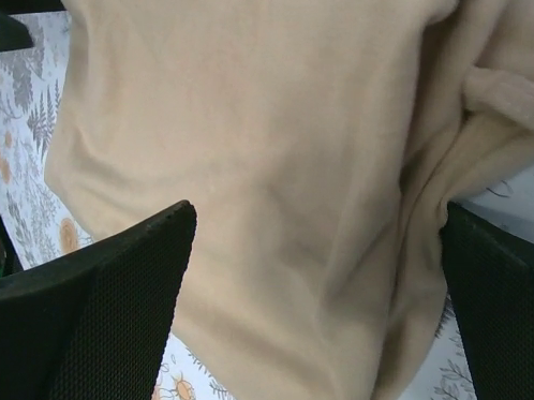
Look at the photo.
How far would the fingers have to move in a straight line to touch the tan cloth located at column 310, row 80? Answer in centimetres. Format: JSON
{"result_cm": 4.5}

